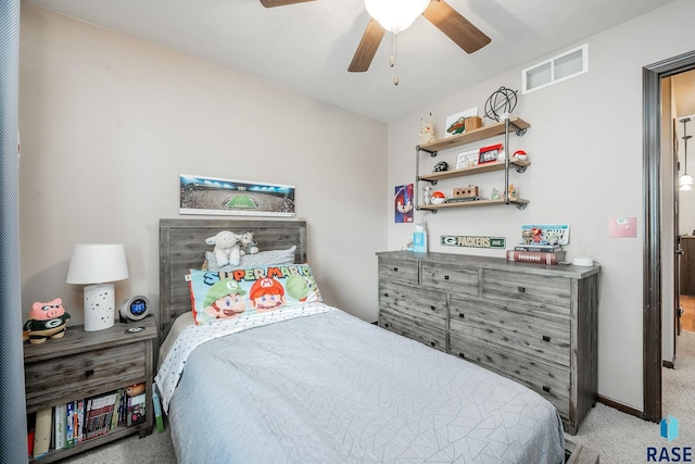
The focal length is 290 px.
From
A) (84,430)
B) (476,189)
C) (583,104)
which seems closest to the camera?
(84,430)

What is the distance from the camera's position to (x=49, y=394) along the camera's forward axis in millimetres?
1443

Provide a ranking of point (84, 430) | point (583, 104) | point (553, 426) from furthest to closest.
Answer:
point (583, 104), point (84, 430), point (553, 426)

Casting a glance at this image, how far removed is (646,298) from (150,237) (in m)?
3.39

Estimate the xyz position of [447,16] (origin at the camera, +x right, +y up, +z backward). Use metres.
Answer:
(0.49, 1.05, -1.39)

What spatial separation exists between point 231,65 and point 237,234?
1.41 m

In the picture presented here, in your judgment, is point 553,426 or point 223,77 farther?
point 223,77

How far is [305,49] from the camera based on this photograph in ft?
7.06

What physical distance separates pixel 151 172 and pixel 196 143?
0.40 metres

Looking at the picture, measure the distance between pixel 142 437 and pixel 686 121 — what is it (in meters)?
7.09

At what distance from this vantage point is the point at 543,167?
230 cm

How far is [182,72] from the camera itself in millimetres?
2242

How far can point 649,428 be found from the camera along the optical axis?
1.76 metres

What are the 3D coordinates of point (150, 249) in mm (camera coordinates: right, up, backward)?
(-1450, -128, -2107)

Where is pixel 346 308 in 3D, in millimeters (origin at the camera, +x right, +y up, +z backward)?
(-6, -851, -3207)

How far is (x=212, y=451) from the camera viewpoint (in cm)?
94

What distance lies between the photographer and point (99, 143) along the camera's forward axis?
1926 mm

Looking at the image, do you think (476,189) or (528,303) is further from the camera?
(476,189)

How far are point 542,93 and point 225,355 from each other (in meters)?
2.89

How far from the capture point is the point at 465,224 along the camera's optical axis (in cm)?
283

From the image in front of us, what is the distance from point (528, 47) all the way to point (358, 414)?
8.72 ft

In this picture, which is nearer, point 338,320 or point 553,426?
point 553,426

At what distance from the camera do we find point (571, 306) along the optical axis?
1723 millimetres
